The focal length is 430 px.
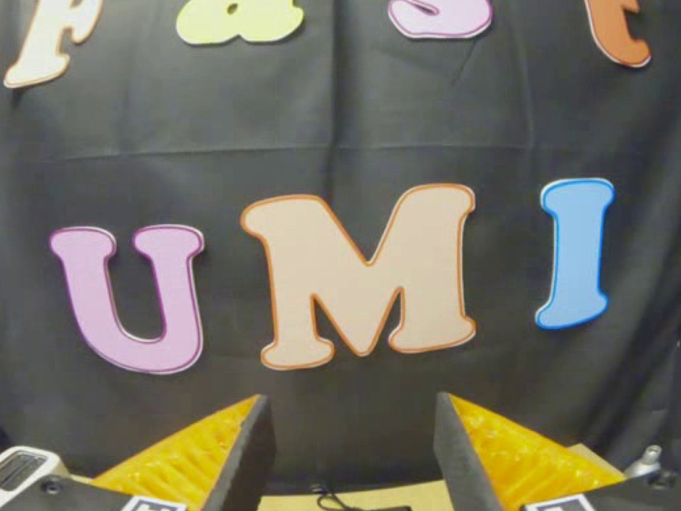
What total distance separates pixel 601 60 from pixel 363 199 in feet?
1.933

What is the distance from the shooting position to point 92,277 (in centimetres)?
65.3

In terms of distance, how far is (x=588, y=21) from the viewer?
0.642 metres

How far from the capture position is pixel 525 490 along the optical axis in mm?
79

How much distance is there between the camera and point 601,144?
66.7 cm

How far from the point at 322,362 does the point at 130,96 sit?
607mm

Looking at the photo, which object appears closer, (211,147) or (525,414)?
(211,147)

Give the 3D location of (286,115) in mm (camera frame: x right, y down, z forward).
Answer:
(-88, -249, 637)

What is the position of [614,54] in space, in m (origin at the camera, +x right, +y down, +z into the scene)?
(0.557, -0.466, 0.651)

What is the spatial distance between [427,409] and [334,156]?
1.674ft

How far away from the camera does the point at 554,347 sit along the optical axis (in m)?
0.700

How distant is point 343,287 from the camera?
647 mm

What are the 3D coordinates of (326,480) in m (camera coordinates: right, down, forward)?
(-0.033, 0.488, 0.708)

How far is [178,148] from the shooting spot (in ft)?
2.090

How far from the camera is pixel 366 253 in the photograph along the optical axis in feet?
2.134

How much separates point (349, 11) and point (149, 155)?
0.438m

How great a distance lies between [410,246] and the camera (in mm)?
648

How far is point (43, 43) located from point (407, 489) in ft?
4.064

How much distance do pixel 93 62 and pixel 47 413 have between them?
31.11 inches
